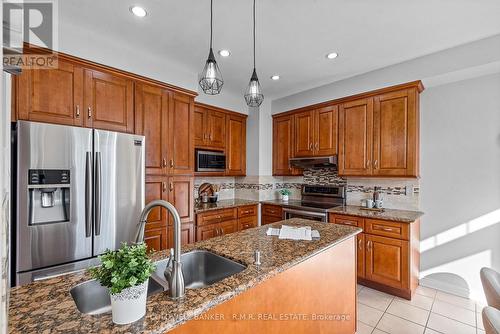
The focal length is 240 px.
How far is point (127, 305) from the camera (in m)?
0.77
